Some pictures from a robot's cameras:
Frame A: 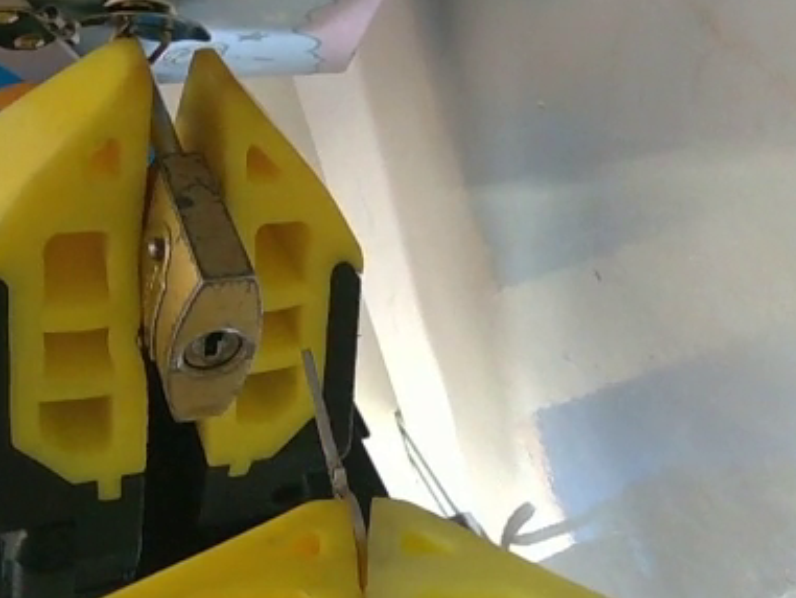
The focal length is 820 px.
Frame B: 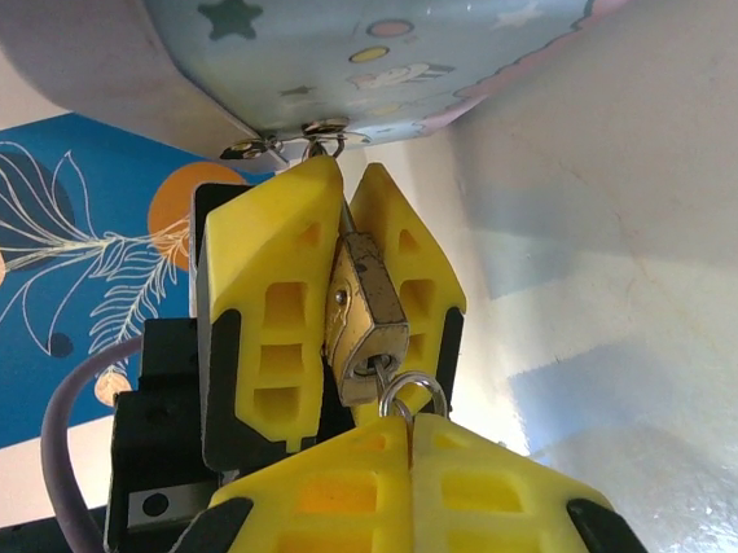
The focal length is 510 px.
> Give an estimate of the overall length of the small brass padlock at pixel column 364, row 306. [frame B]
At its longest, the small brass padlock at pixel column 364, row 306 measures roughly 0.036 meters.
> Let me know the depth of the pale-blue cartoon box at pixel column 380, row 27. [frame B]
The pale-blue cartoon box at pixel column 380, row 27 has a depth from the camera of 0.068 meters.
